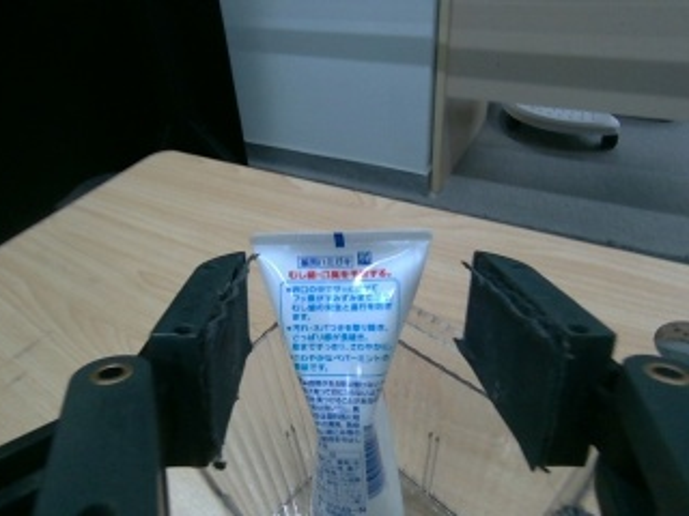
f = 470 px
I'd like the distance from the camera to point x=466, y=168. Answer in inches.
Approximately 66.0 in.
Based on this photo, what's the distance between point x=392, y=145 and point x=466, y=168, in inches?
They're about 13.4 in apart.
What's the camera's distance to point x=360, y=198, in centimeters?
It's 44.8 cm away.
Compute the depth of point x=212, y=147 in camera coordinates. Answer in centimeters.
Its depth is about 140.6 cm.
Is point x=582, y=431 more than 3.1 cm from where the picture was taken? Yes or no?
Yes
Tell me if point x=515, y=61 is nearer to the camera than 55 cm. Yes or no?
No
